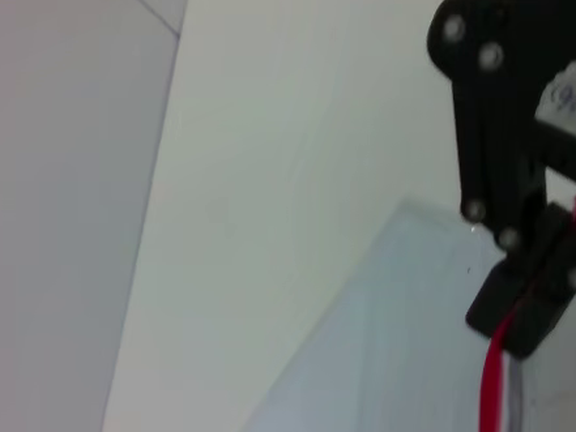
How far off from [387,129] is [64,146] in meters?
0.20

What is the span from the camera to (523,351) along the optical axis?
0.378 ft

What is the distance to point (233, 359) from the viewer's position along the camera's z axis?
0.38m

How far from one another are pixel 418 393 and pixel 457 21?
0.20 m

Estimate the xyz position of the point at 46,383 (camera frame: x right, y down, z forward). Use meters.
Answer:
(-0.130, 0.090, 0.422)

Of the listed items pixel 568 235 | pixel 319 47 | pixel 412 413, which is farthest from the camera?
pixel 319 47

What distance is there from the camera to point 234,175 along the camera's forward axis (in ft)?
1.39

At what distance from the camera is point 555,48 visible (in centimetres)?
10.0

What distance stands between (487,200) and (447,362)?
17.9 cm

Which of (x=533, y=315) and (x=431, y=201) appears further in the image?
(x=431, y=201)

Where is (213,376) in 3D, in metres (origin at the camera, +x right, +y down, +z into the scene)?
(-0.036, 0.078, 0.382)

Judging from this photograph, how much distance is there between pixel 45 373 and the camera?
42.1 centimetres

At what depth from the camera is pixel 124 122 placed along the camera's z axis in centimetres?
48.4

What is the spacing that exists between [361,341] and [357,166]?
0.260 ft

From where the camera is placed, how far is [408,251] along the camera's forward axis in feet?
1.02

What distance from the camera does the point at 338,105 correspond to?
0.37 meters

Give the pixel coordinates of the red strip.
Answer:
(490, 413)

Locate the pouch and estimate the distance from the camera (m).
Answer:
(372, 427), 0.296 m
